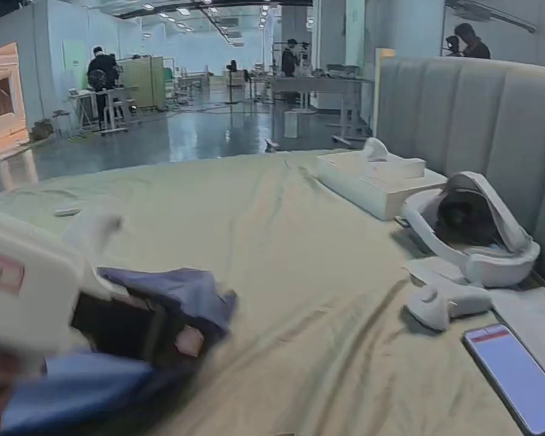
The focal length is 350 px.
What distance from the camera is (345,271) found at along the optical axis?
517 mm

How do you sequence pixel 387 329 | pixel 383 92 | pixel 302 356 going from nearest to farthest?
pixel 302 356, pixel 387 329, pixel 383 92

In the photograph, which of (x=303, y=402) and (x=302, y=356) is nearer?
(x=303, y=402)

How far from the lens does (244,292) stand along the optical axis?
46.9cm

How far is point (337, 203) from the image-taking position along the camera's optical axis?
76.5 cm

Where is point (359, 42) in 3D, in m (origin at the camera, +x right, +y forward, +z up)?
(0.976, 3.756, 2.114)

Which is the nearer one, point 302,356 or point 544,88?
point 302,356

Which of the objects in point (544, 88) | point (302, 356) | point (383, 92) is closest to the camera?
point (302, 356)

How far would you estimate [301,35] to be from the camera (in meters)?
6.456

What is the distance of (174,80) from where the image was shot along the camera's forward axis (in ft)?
21.196

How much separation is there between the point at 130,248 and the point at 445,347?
0.533 m

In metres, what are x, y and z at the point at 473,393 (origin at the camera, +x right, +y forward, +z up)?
(0.216, 0.292, -0.177)

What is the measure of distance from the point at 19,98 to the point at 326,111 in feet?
20.378

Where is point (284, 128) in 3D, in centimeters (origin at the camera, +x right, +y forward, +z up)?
(13.2, 408.7, 107.2)

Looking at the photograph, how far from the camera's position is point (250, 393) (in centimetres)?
31.0

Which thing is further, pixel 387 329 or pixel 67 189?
pixel 67 189

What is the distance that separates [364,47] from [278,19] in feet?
12.015

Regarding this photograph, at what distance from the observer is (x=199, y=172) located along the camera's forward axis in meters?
1.037

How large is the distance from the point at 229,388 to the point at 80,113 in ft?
23.352

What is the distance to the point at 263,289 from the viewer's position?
475 mm

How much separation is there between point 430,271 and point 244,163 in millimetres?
736

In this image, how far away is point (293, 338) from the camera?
383mm

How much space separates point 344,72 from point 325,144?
83.5 centimetres
